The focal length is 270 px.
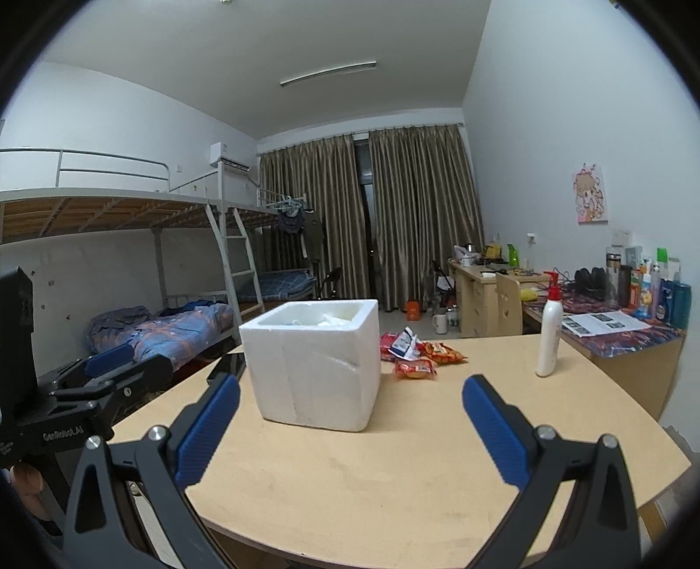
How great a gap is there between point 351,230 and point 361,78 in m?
2.22

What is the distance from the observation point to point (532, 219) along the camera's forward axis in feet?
5.77

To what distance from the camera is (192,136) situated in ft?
8.34

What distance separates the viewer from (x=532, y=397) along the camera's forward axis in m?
0.36

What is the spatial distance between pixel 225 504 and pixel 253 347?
224mm

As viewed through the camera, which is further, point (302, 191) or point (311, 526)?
point (302, 191)

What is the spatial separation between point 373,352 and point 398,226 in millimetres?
3440

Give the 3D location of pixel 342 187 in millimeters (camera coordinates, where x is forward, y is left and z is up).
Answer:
(3773, 110, 1649)

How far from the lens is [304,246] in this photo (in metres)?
3.60

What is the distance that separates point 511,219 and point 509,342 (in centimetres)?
220.9

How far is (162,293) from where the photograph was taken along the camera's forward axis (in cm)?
229.8

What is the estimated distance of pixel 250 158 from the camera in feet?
12.55

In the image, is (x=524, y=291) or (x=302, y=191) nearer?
(x=524, y=291)

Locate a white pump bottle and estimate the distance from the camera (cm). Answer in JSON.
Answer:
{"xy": [549, 335], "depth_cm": 39.4}

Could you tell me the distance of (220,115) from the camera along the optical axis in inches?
112.76

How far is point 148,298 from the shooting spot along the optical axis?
2.12m

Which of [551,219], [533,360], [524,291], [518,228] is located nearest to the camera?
[533,360]

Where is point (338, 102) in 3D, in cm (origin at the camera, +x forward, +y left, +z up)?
(309.0, 16.1, 279.8)
